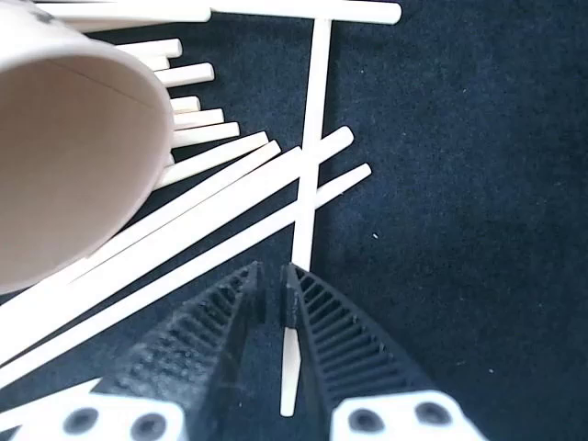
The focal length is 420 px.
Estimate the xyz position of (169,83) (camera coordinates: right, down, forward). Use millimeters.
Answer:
(-42, -47, 149)

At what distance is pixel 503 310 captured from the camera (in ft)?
0.459

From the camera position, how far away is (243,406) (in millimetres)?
146

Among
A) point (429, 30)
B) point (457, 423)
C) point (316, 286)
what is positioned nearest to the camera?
point (457, 423)

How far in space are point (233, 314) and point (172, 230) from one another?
51mm

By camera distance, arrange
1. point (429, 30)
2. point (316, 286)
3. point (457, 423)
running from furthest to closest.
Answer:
1. point (429, 30)
2. point (316, 286)
3. point (457, 423)

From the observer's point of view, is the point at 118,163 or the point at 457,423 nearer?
the point at 457,423

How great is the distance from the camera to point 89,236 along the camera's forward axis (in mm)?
144

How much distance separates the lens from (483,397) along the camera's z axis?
140mm

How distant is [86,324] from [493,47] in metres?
0.169

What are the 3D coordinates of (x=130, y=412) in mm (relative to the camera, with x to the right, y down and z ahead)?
(-29, 36, 76)

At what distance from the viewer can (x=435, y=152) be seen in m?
0.142

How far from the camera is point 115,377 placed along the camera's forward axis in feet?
0.290

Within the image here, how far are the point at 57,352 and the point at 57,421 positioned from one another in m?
0.087

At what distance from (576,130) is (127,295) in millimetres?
163

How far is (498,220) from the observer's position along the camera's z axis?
0.461ft

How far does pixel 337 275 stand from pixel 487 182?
5.9 centimetres

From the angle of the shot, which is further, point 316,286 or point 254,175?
point 254,175

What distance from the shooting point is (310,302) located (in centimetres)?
11.4

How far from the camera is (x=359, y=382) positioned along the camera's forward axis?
8.7 cm

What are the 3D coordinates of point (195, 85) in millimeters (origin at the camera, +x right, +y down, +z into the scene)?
(-33, -46, 150)

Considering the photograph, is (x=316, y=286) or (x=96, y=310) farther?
(x=96, y=310)
